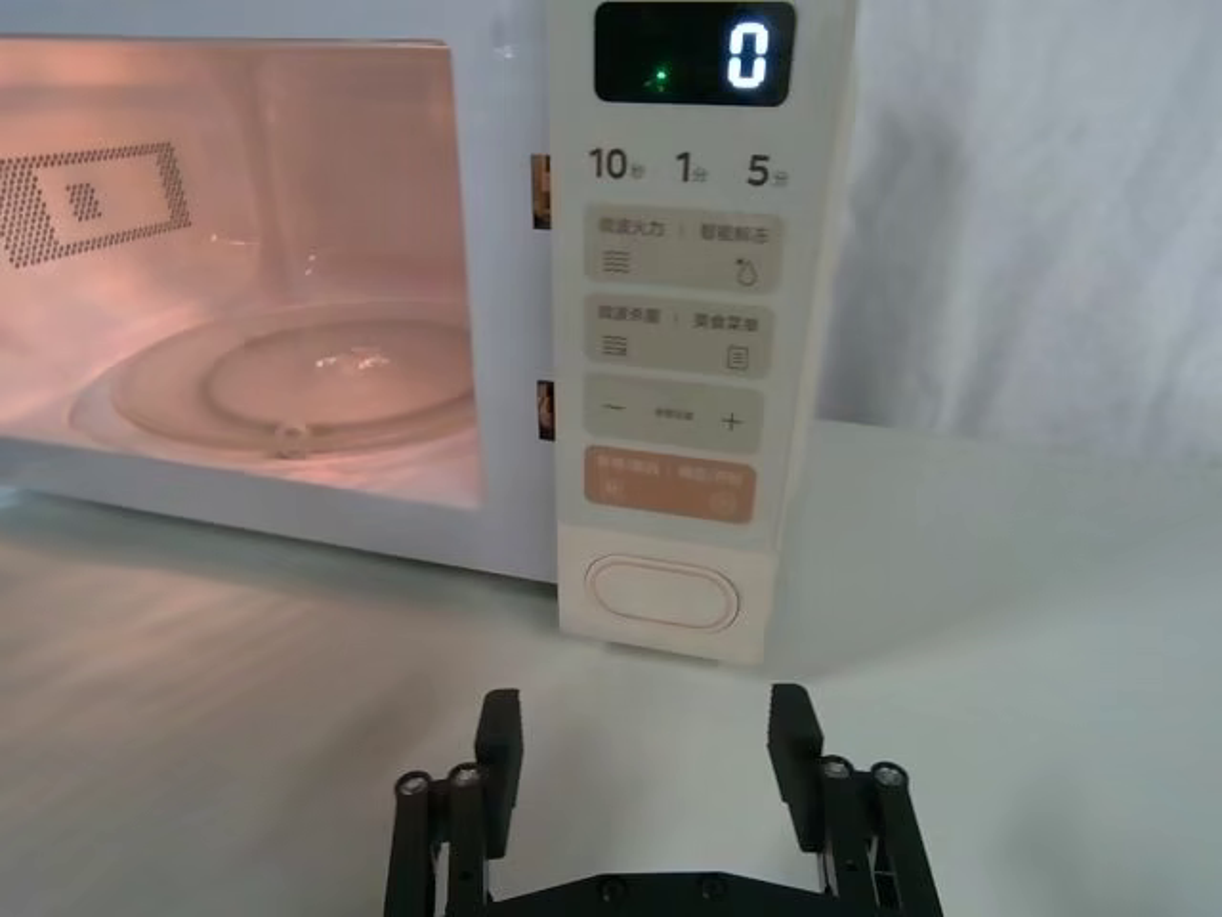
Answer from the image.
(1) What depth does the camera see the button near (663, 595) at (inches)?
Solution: Estimated at 11.0 in.
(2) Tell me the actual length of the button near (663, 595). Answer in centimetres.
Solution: Approximately 5.7 cm.
